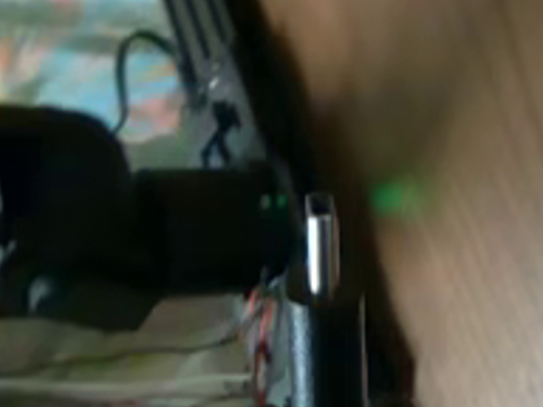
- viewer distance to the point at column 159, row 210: 414mm.
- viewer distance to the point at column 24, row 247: 364mm.
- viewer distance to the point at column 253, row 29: 498mm.
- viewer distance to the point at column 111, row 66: 1283mm.
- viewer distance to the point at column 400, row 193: 409mm.
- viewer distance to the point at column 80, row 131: 389mm.
